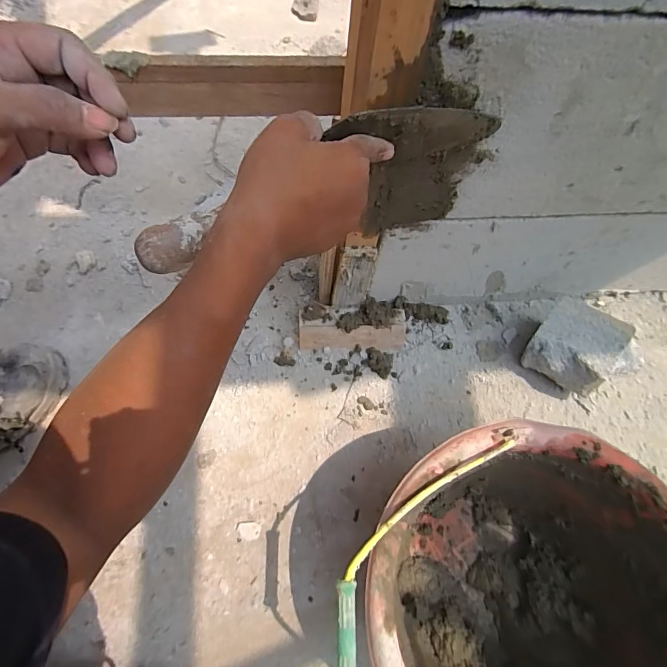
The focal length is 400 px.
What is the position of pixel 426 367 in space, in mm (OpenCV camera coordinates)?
(140, 50, 598)

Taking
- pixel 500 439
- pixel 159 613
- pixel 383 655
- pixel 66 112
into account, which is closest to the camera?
pixel 66 112

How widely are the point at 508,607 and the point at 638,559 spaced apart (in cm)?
15.0

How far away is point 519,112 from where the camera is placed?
0.329m

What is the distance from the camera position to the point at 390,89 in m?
0.299

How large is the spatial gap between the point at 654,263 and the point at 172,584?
0.777 metres

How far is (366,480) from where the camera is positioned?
520 millimetres

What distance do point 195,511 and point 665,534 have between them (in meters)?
0.488

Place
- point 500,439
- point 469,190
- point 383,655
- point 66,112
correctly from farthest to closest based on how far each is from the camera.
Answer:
point 469,190
point 500,439
point 383,655
point 66,112

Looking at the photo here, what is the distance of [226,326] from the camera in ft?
0.790

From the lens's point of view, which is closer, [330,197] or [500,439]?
[330,197]

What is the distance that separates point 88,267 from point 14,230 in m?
0.154

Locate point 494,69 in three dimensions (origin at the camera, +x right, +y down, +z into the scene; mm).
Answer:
(118, -194, 294)

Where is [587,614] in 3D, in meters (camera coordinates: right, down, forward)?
(0.266, 0.295, 0.419)

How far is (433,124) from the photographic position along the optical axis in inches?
12.07

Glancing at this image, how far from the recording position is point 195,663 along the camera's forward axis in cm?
43.4

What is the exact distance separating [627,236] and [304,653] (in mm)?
636

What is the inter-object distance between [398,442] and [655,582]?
28.6 cm

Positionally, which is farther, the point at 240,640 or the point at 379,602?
the point at 240,640

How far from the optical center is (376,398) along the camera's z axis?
57.2 cm

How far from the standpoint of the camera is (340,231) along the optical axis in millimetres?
277

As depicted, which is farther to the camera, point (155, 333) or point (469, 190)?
point (469, 190)

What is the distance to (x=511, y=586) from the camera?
464 mm
